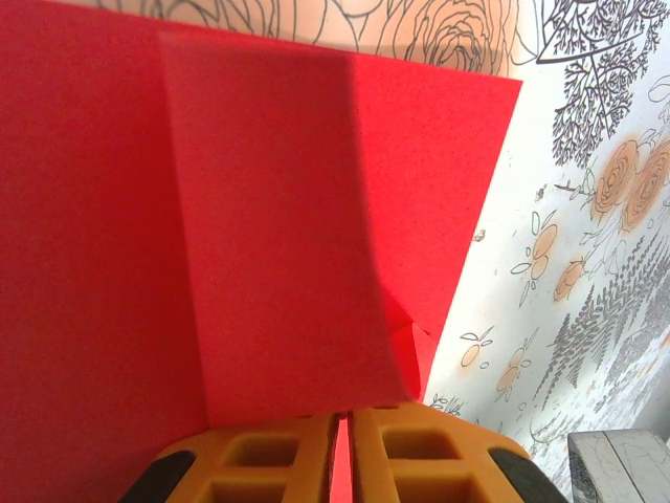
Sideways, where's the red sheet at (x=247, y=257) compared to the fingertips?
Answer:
0.014 meters left or so.
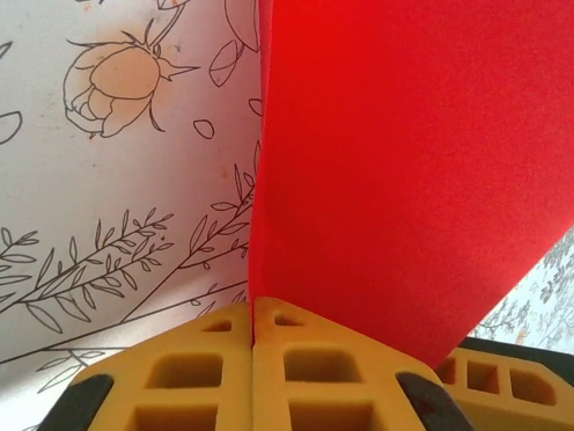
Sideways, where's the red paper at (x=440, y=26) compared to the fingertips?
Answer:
0.035 meters right or so.
